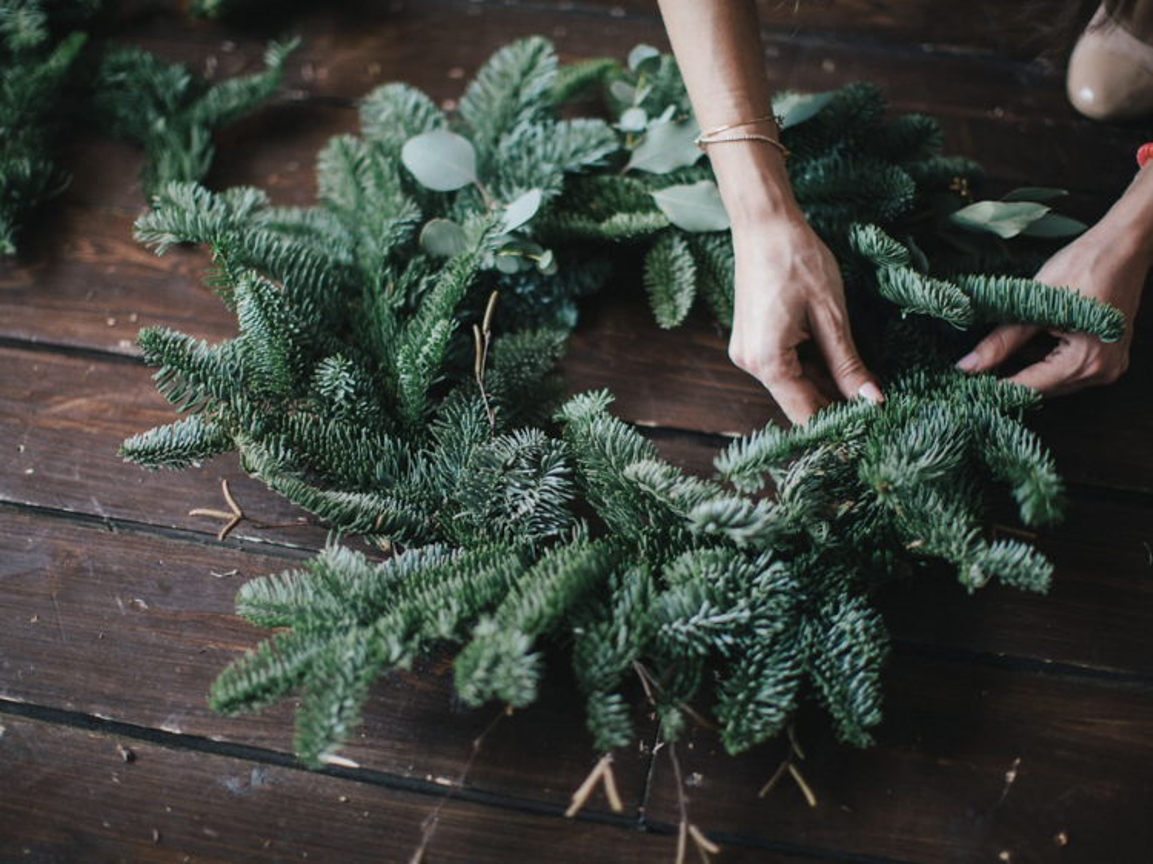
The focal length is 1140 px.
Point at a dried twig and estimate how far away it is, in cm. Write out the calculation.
Location: (483, 355)
Edge pixels: (489, 295), (494, 432)
Size in pixels = sqrt((494 - 489)^2 + (432 - 295)^2) = 137 px
Physical size: about 9.9 cm
Depth = focal length * physical size / size in pixels = 1140 * 9.9 / 137 = 82.4 cm
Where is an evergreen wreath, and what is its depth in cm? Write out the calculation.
Location: (475, 400)
Edge pixels: (160, 385), (1113, 338)
Size in pixels = sqrt((1113 - 160)^2 + (385 - 338)^2) = 954 px
Physical size: about 61.7 cm
Depth = focal length * physical size / size in pixels = 1140 * 61.7 / 954 = 73.7 cm
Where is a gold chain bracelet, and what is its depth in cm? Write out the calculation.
Location: (766, 139)
Edge pixels: (697, 136), (780, 129)
Size in pixels = sqrt((780 - 697)^2 + (136 - 129)^2) = 83 px
Physical size: about 5.8 cm
Depth = focal length * physical size / size in pixels = 1140 * 5.8 / 83 = 79.7 cm
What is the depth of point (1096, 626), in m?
0.753
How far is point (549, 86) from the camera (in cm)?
91.3
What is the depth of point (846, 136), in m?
0.870
